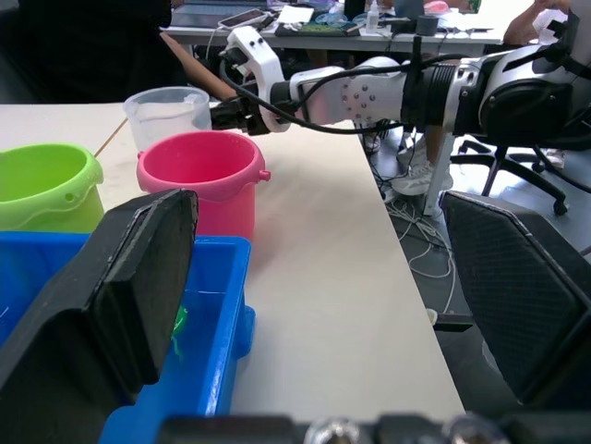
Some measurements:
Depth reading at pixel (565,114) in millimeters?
284
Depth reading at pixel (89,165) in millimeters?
309
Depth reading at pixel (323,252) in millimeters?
369
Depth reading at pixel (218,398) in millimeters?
168
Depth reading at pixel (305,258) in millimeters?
363
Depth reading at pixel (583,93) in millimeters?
274
